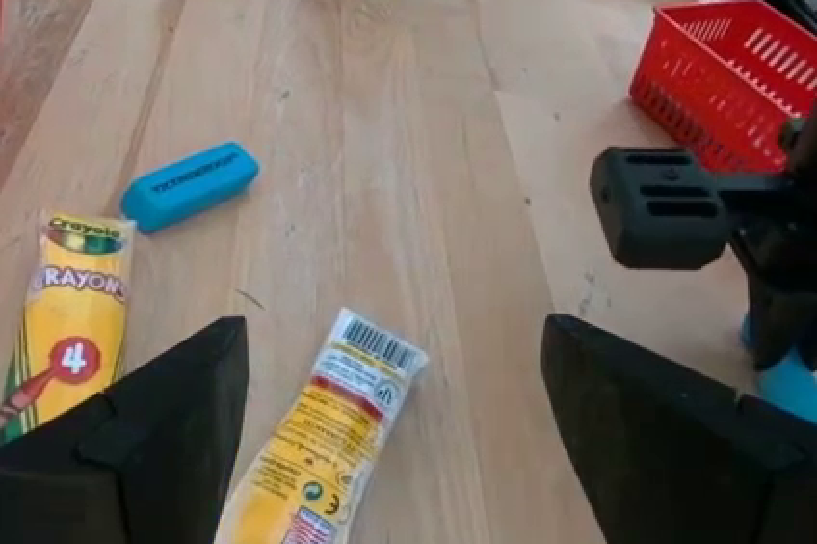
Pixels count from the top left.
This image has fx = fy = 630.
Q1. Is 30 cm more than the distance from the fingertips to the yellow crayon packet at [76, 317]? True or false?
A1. True.

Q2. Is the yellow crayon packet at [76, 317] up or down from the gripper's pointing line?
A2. Down.

